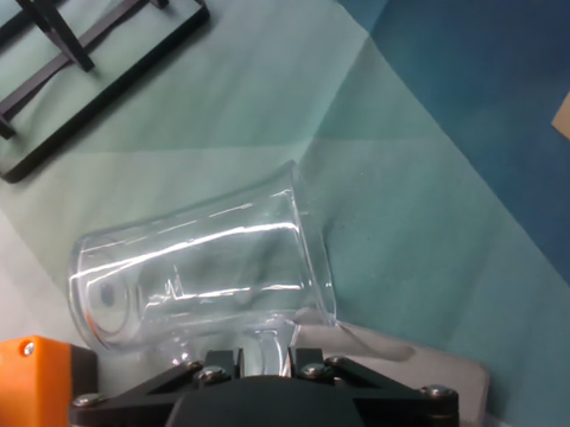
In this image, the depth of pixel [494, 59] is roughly 36 cm.
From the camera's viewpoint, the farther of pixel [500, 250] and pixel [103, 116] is pixel [103, 116].
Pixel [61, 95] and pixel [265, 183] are 18 cm apart.
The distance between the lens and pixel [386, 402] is 12 cm.
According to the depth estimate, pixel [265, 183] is 36 cm from the camera.
